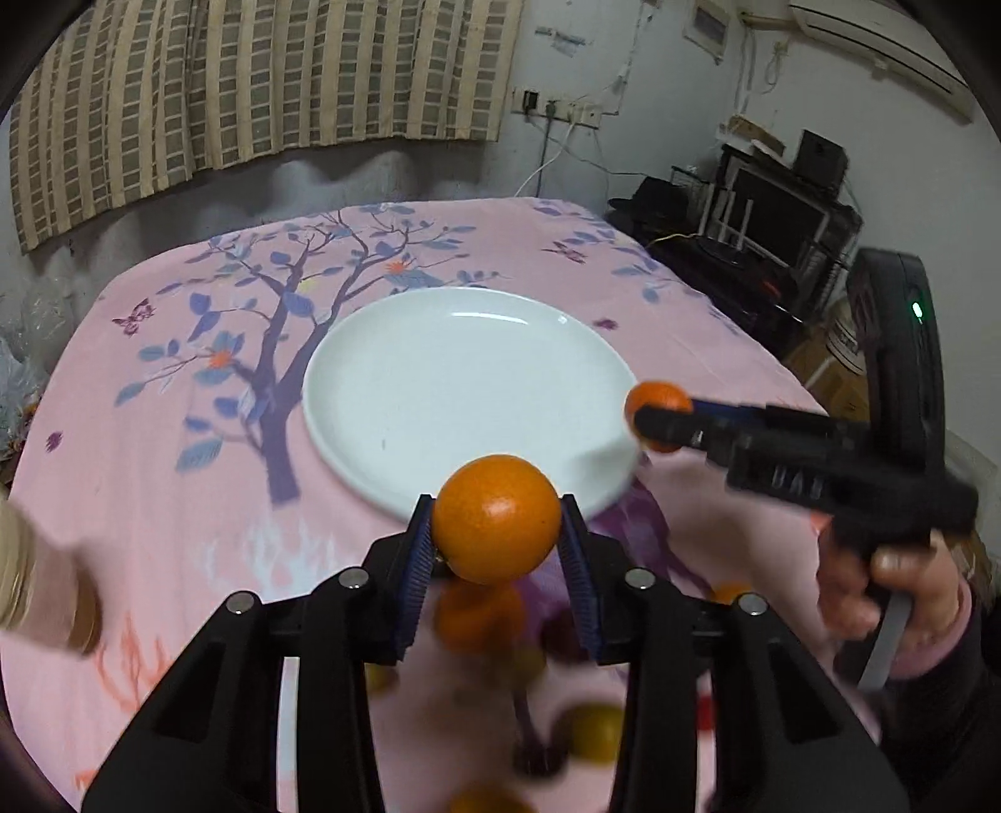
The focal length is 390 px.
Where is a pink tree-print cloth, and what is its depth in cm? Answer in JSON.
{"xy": [168, 461], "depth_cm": 21.3}
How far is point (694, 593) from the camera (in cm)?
21.3
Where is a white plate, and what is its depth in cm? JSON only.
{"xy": [436, 379], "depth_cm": 30.8}
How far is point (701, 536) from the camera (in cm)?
24.3
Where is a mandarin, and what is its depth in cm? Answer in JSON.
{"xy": [495, 515], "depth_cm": 10.6}
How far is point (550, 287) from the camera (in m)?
0.456
